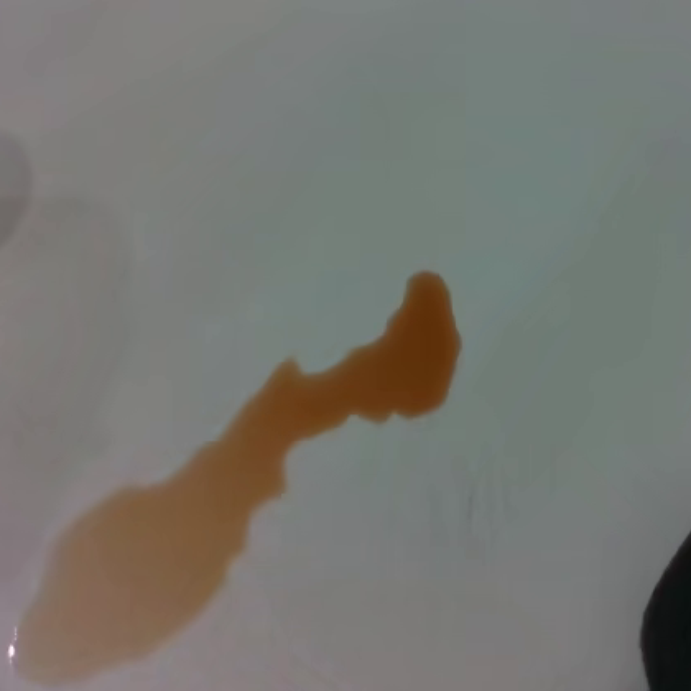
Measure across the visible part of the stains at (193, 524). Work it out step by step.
True size ~ 15.1 cm
Opposite edges: (15, 661), (455, 324)
Size in the image = sqrt((455 - 15)**2 + (661 - 324)**2) = 554 px
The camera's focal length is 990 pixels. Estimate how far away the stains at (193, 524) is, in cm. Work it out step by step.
Distance = focal length * true size / size in the image = 990 * 15.1 / 554 = 27.0 cm
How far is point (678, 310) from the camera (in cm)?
29.3
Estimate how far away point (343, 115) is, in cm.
35.9
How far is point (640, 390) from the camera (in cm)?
28.1
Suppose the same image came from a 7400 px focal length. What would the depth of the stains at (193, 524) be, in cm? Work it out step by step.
Distance = focal length * true size / size in the image = 7400 * 15.1 / 554 = 201.7 cm
